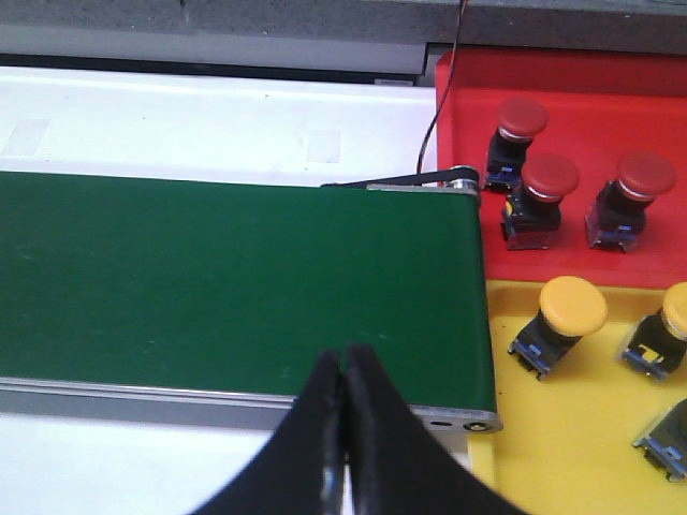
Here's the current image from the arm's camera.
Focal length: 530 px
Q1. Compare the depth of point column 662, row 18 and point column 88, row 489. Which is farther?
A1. point column 662, row 18

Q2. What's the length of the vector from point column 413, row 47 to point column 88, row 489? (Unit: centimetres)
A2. 43.8

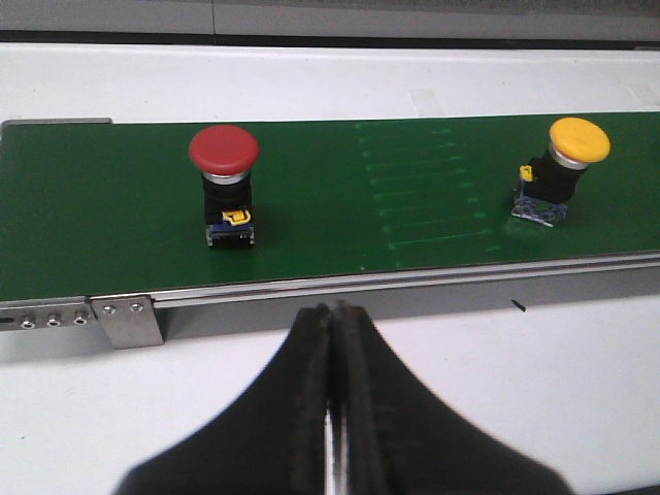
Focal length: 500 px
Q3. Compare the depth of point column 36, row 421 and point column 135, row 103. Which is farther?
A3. point column 135, row 103

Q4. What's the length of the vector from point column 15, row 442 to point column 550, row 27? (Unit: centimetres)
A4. 67.2

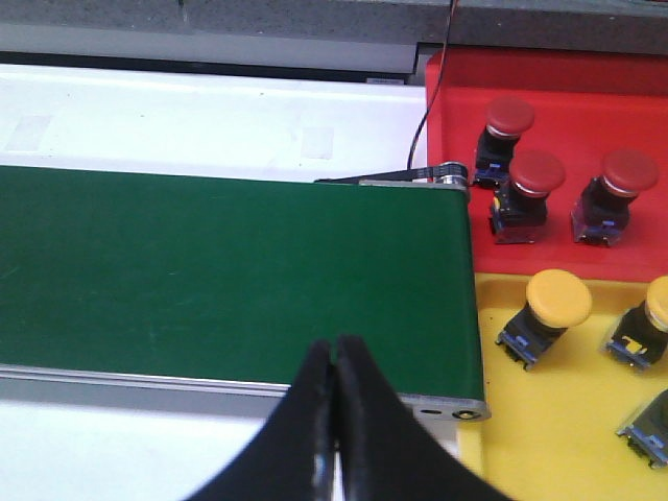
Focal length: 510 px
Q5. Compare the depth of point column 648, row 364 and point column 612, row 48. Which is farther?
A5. point column 612, row 48

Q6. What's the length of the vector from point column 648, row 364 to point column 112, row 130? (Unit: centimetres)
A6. 48.6

